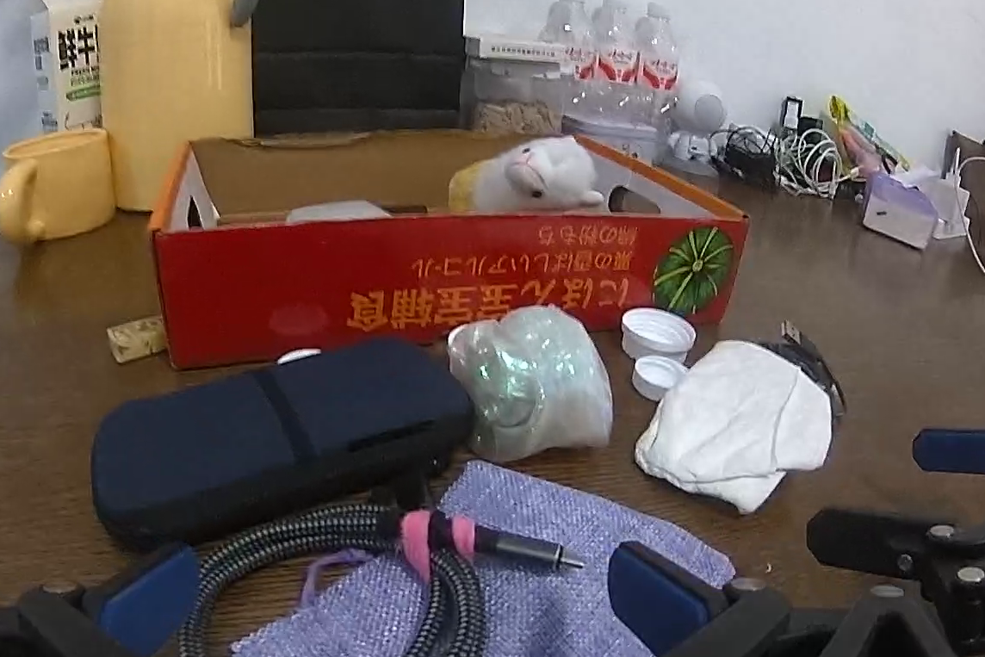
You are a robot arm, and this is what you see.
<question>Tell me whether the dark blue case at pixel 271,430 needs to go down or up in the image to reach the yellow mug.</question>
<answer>Up</answer>
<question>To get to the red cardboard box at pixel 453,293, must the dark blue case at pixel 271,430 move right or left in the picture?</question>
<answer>Right</answer>
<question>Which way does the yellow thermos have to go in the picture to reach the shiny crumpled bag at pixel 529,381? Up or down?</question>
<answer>Down</answer>
